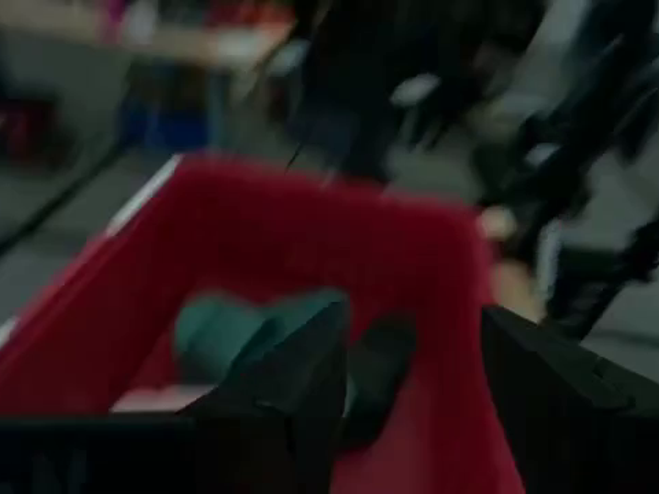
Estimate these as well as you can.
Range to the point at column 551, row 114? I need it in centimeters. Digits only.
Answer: 214.2
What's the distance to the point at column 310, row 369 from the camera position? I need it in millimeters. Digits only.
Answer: 72
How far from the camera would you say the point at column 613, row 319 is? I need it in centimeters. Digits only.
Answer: 202.7
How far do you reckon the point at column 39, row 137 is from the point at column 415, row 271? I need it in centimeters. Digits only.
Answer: 279.5
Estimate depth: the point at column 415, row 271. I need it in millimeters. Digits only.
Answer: 657
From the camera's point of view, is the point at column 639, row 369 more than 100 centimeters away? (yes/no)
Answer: yes
